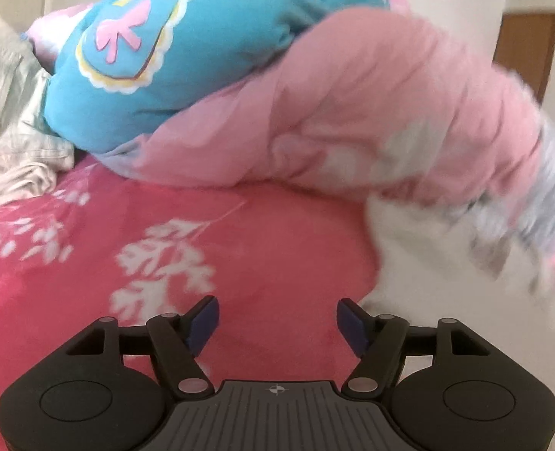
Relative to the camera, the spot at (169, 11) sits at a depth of 16.1cm.
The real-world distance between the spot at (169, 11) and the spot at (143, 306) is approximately 21.3cm.
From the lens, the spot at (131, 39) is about 17.3cm away.
